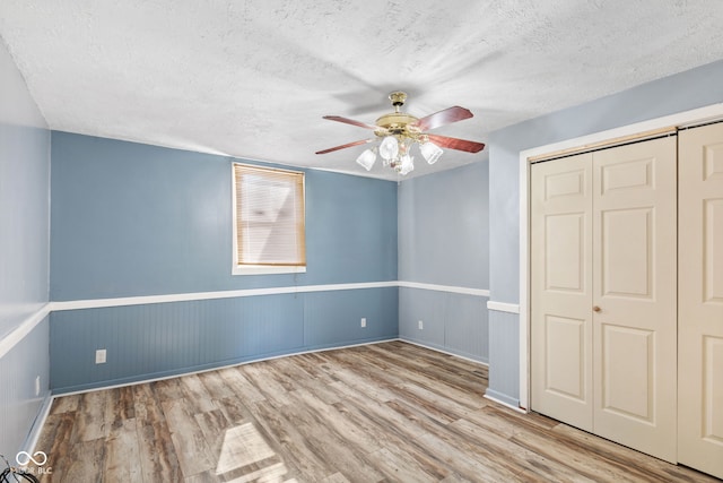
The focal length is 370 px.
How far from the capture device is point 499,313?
3350mm

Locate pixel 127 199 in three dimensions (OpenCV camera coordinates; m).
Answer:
(-2.41, -0.43, 3.78)

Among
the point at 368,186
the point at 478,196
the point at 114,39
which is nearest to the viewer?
the point at 114,39

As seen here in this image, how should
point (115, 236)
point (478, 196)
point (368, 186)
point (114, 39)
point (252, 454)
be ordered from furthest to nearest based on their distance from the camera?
point (368, 186)
point (478, 196)
point (115, 236)
point (252, 454)
point (114, 39)

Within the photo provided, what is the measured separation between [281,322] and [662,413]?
149 inches

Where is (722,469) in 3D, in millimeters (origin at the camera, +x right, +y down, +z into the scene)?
(2112, 1335, 2152)

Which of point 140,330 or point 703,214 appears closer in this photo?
point 703,214

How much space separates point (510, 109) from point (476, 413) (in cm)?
249

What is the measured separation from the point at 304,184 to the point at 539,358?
3.40 metres

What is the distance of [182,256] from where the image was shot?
4070 millimetres

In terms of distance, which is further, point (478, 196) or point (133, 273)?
point (478, 196)

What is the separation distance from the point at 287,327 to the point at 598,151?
12.6ft

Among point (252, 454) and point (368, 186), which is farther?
point (368, 186)

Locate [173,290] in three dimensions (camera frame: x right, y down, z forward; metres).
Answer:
(-2.05, 0.53, 4.01)

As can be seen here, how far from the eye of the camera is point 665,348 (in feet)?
7.82

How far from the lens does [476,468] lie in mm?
2295

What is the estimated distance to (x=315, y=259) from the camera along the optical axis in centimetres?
504

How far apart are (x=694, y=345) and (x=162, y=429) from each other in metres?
3.71

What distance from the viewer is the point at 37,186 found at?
291cm

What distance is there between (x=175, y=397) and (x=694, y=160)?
14.4 feet

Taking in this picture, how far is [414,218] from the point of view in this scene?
5.52m

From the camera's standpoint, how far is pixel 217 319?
425cm

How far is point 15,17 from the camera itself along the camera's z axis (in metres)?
1.73
